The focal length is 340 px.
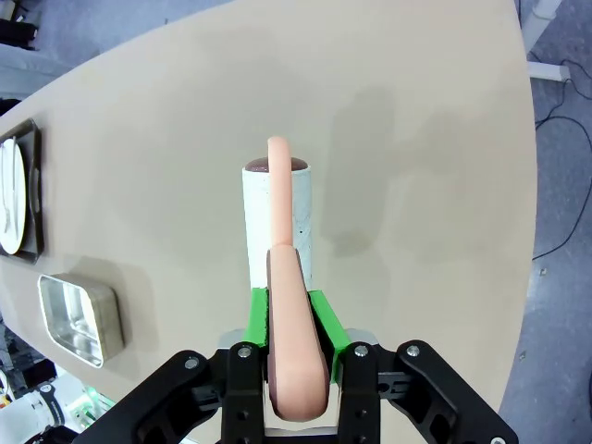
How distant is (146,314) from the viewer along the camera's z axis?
16.62 inches

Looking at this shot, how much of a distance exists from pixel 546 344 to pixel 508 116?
1161 mm

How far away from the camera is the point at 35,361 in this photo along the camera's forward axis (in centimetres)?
155.5

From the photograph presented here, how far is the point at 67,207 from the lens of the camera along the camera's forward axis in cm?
47.4

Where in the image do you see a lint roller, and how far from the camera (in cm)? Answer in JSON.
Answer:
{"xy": [278, 223], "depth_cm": 17.1}

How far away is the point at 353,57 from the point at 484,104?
13.1 cm

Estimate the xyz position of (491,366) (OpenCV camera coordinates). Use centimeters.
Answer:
(19.1, 13.7, 27.1)

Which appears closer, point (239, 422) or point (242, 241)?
point (239, 422)

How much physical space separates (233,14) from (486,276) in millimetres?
387

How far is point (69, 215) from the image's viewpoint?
473mm

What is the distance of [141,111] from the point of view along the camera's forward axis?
0.390 metres

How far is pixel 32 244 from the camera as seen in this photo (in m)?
0.532

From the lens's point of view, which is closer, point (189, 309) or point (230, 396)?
point (230, 396)

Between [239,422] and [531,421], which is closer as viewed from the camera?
[239,422]

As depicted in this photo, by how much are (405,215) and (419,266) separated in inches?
1.91

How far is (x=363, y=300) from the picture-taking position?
31.3 centimetres

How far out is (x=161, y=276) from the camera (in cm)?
40.2

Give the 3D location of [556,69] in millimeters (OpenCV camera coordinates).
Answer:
(921, -563, 833)
